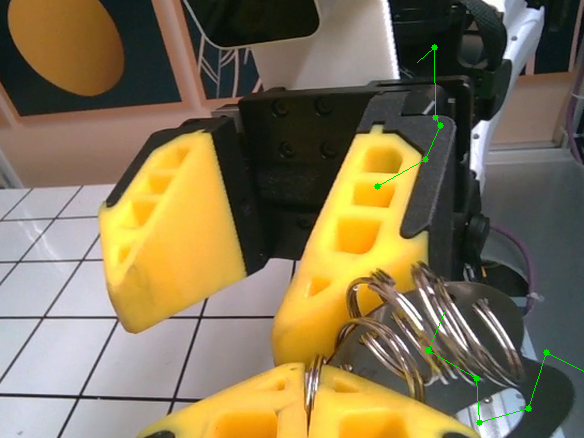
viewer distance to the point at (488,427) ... 0.339 m.
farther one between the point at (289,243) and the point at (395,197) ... The point at (289,243).
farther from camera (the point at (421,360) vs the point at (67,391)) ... The point at (67,391).
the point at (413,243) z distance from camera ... 0.088 m.
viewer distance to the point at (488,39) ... 0.251 m.
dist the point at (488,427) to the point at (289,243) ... 0.283 m.
